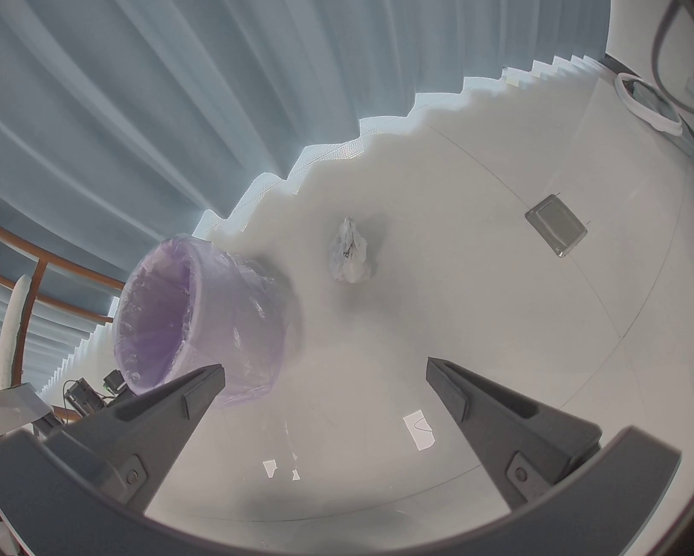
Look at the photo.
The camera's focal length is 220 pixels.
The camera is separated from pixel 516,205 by 0.40 m.
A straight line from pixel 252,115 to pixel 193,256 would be 0.36 m long.
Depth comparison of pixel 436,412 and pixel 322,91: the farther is pixel 322,91.
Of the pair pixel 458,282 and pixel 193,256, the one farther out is pixel 458,282.
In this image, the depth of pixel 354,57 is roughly 0.38 m.
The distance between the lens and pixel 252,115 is 0.38 m.
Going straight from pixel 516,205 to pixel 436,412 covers 0.44 m.
